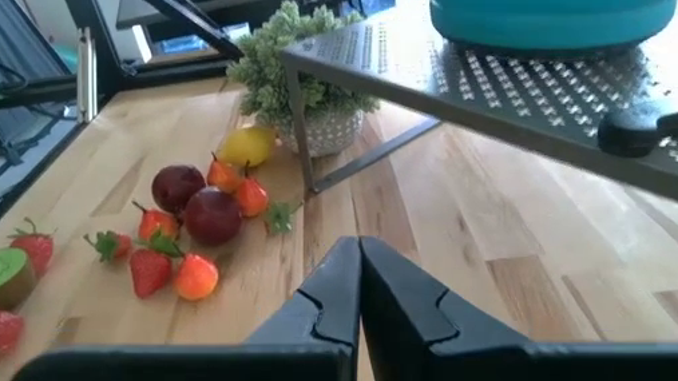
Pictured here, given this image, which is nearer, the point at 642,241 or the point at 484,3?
the point at 484,3

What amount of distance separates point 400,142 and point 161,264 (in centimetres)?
26.8

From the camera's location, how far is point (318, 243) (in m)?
0.350

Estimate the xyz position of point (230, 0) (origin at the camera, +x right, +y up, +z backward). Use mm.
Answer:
(-247, 433, -959)

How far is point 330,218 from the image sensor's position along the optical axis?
374mm

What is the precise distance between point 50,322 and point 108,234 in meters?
0.077

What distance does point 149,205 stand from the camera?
0.420 metres

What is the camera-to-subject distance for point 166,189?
37.8 cm

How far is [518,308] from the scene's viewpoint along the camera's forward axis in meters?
0.281

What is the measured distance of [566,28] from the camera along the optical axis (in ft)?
0.737

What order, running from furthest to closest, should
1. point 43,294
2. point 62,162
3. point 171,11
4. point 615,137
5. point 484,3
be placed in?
point 171,11 → point 62,162 → point 43,294 → point 484,3 → point 615,137

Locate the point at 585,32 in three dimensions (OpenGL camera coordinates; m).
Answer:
(0.127, 0.082, -0.225)

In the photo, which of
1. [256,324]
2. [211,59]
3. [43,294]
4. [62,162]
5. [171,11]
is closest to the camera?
[256,324]

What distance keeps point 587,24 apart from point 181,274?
29.1 centimetres

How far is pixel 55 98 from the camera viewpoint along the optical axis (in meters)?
0.719

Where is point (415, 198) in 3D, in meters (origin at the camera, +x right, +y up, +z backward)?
(0.067, -0.007, -0.384)

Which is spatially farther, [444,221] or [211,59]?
[211,59]

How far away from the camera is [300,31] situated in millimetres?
382

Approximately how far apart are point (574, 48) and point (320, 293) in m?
0.226

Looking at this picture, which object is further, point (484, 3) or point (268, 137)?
point (268, 137)

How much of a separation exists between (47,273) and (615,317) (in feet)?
1.376

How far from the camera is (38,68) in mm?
2784

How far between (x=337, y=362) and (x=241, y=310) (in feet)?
0.930
